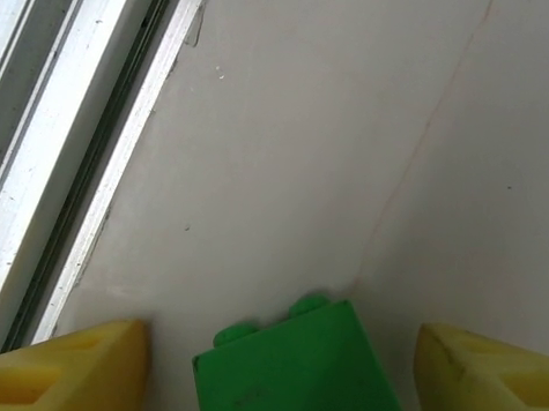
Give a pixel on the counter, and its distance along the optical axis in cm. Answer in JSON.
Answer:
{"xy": [349, 102], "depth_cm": 9.4}

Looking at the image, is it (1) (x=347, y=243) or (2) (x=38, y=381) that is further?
(1) (x=347, y=243)

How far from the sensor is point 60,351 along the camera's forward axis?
7.8 cm

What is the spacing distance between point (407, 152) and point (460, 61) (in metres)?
0.023

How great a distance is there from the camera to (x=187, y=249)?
9.5cm

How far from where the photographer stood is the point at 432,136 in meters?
0.096

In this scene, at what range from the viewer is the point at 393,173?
0.314 feet

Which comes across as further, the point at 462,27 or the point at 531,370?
the point at 462,27

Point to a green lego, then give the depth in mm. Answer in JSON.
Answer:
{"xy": [294, 391], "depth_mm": 78}

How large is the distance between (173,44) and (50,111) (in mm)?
29

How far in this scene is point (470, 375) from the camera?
71mm

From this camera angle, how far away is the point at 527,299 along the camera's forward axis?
9.9 cm

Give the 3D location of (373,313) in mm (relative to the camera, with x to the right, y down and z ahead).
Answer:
(21, 23, 98)

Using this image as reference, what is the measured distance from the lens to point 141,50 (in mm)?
92

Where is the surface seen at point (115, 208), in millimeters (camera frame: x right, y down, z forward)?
(-33, 1, 94)

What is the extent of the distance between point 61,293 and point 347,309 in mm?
59

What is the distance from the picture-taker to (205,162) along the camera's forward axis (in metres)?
0.094

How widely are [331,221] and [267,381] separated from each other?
0.034 meters
